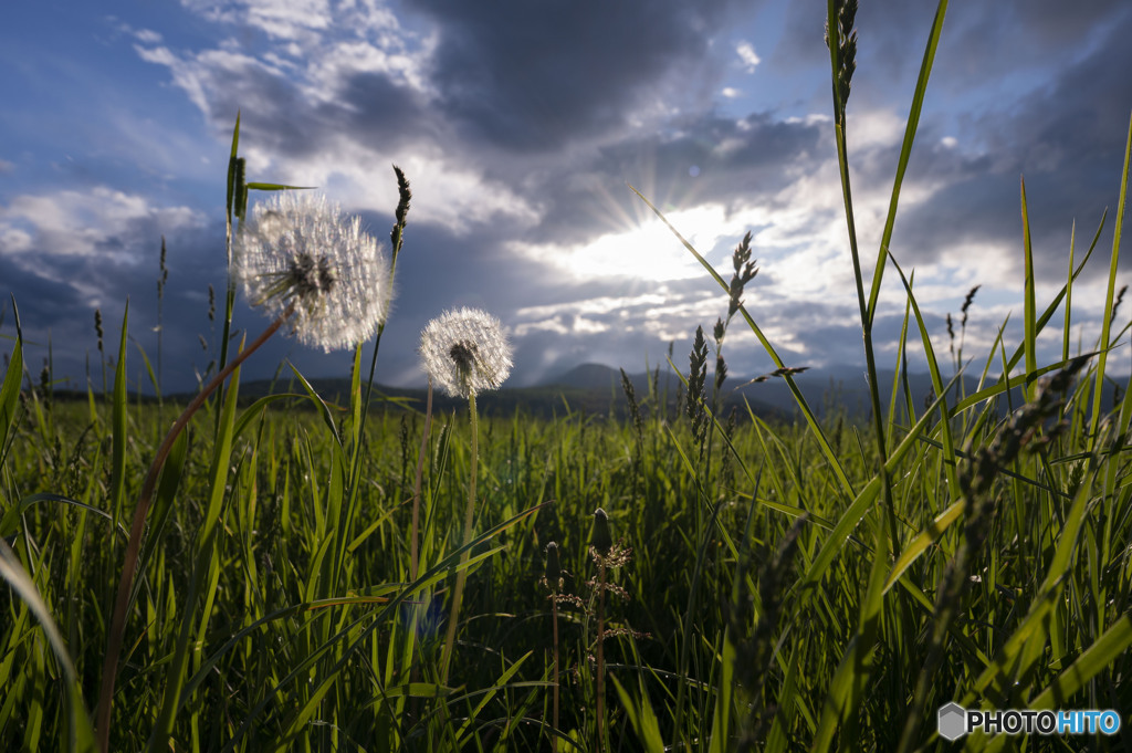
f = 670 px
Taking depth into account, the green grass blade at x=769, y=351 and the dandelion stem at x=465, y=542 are 17.6 cm apart.
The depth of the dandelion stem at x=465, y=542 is 33.8 cm.
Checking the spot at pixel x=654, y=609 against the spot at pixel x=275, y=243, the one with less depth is the spot at pixel x=275, y=243.
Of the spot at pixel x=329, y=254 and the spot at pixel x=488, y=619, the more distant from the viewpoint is the spot at pixel x=488, y=619.
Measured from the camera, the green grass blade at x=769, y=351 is 31.9 cm away.
